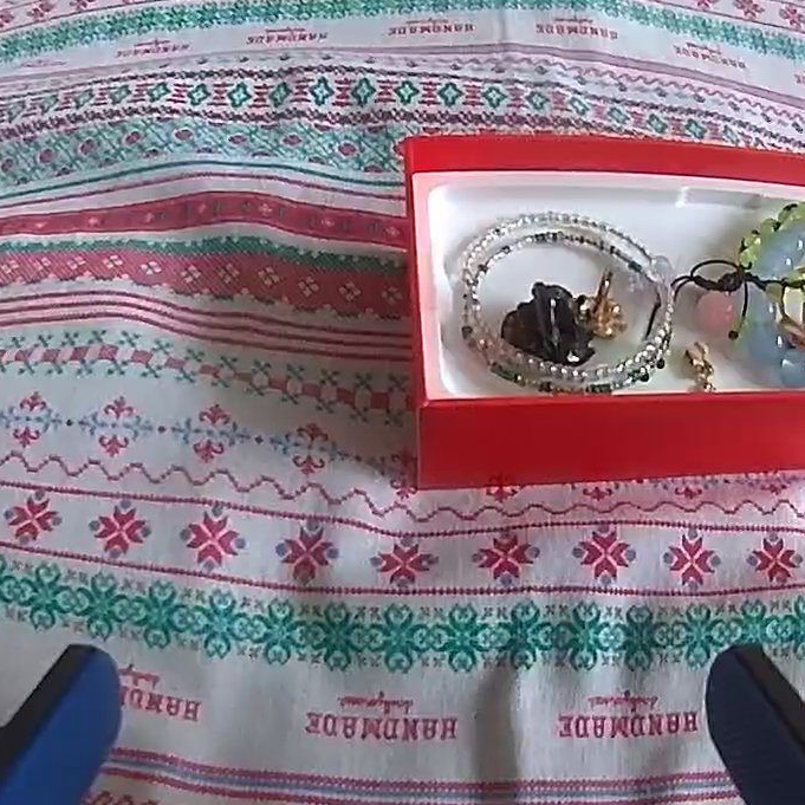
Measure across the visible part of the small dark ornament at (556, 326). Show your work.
Actual size: about 2.4 cm
Endpoints: (518, 307), (595, 346)
Size in pixels = sqrt((595 - 518)^2 + (346 - 307)^2) = 86 px
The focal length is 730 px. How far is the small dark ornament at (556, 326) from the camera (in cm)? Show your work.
Depth = focal length * actual size / size in pixels = 730 * 2.4 / 86 = 20.4 cm
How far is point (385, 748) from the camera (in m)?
0.19
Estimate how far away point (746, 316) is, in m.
0.20
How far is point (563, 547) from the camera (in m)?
0.21
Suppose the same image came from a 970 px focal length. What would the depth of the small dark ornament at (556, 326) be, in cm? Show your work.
Depth = focal length * actual size / size in pixels = 970 * 2.4 / 86 = 27.1 cm
